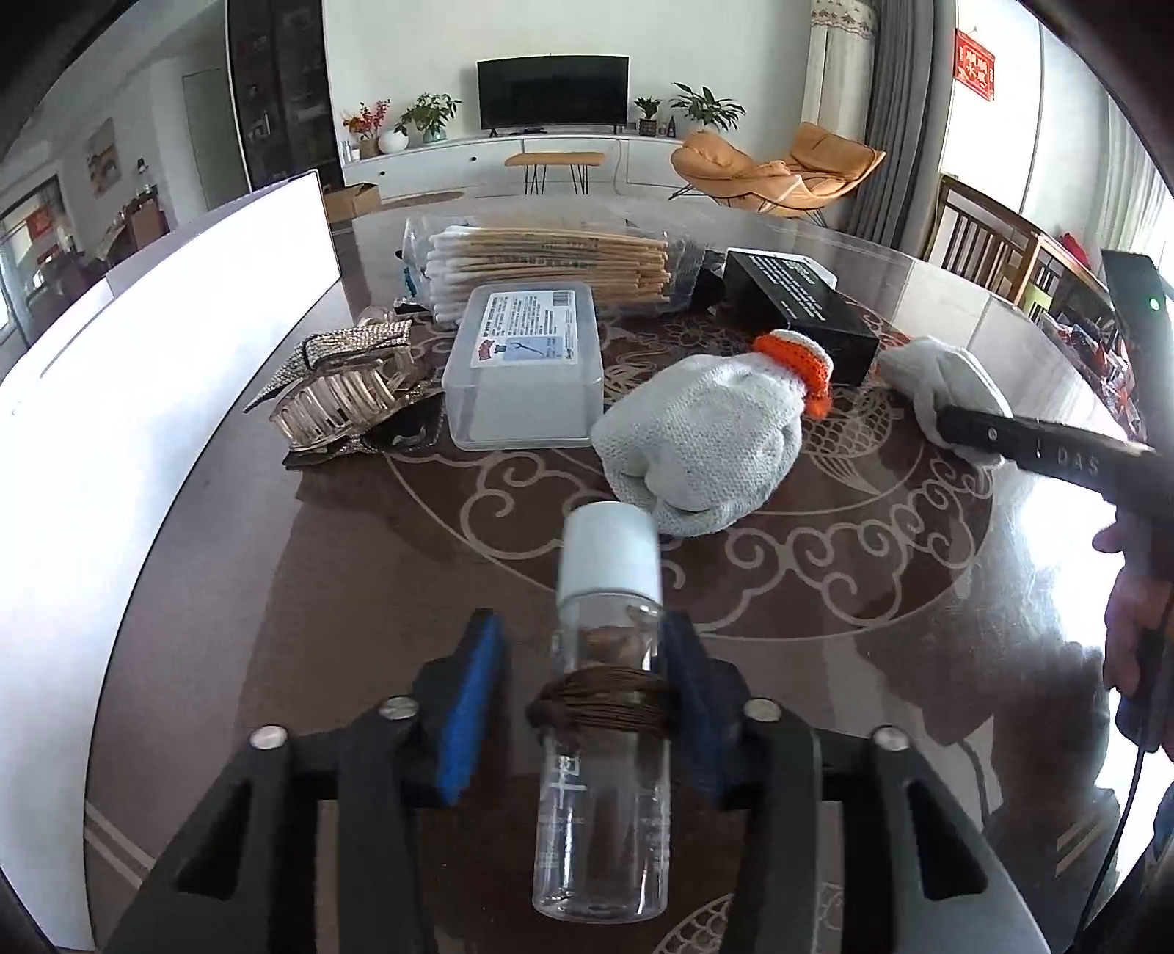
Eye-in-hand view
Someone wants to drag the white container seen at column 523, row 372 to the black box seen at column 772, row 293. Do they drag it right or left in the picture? Right.
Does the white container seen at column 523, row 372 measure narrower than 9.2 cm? Yes.
